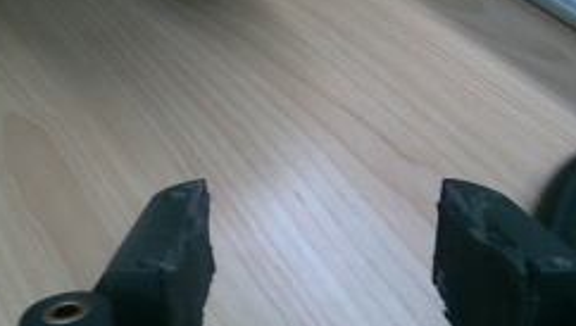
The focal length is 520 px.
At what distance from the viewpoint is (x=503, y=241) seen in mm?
79

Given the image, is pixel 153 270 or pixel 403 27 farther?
pixel 403 27

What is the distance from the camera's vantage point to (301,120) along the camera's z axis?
237 mm

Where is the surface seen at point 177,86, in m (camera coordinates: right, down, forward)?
(-0.054, -0.037, 0.256)

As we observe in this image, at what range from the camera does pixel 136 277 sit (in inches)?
2.71

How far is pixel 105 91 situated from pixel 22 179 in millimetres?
59

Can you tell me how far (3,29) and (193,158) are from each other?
15.4cm

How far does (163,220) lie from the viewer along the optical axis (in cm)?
8.5

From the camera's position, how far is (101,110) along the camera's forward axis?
0.251 m

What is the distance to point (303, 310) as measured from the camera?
0.607 ft

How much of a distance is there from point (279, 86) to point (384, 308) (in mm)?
117

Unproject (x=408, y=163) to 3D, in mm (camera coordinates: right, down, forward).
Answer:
(51, 0, 219)

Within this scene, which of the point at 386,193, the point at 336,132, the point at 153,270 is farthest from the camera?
the point at 336,132

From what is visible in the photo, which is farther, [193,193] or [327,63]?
[327,63]

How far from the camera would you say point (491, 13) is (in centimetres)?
26.8

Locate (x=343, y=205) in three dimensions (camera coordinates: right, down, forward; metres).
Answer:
(0.023, 0.018, 0.209)

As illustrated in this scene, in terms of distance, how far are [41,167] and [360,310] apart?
0.509 feet

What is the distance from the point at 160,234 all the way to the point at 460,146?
0.560 feet

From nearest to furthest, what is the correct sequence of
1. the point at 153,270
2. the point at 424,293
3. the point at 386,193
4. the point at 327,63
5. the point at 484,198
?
the point at 153,270 < the point at 484,198 < the point at 424,293 < the point at 386,193 < the point at 327,63

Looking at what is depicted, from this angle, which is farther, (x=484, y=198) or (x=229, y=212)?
(x=229, y=212)

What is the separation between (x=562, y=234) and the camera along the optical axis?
0.568 ft

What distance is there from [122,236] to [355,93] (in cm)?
12.2

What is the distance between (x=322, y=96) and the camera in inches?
9.61
